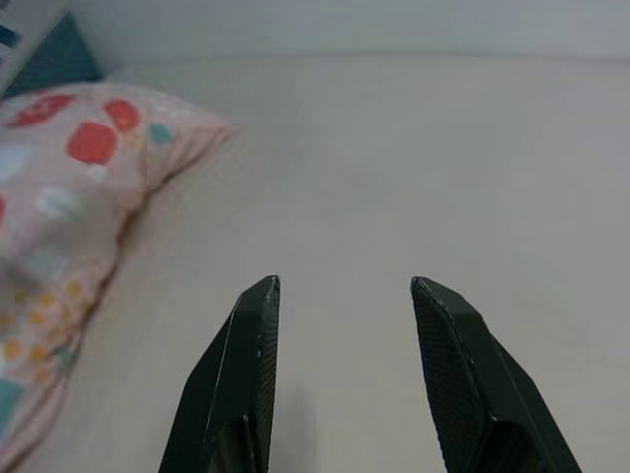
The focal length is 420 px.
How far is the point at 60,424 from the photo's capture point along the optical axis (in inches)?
15.80

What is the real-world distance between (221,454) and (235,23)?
3.000ft

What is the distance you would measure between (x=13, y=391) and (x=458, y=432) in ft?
1.382

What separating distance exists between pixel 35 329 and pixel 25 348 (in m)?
0.019

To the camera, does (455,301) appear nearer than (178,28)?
Yes

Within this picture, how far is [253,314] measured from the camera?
0.087 meters

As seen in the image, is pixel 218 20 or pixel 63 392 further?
pixel 218 20

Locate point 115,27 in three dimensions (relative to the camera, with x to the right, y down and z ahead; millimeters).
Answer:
(-426, -445, 887)

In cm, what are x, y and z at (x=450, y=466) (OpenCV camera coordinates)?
(2.7, 4.5, 8.3)

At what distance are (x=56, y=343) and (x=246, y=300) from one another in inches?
16.19

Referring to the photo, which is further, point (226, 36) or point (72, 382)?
point (226, 36)

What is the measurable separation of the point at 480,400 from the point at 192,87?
84.3 centimetres

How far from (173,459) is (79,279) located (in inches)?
17.50

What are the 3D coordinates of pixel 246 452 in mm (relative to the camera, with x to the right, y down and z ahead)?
(-12, 37, 71)

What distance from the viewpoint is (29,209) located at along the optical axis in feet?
1.426

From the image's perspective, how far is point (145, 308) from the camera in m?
0.478

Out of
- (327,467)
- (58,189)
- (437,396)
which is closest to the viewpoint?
(437,396)

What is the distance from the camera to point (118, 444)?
1.234 ft

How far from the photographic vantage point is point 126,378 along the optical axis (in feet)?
1.378

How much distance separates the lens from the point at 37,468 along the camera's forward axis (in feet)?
1.229

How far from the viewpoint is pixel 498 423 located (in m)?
0.067

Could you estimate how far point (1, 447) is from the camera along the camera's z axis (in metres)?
0.352

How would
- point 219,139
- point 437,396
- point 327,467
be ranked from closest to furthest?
point 437,396
point 327,467
point 219,139
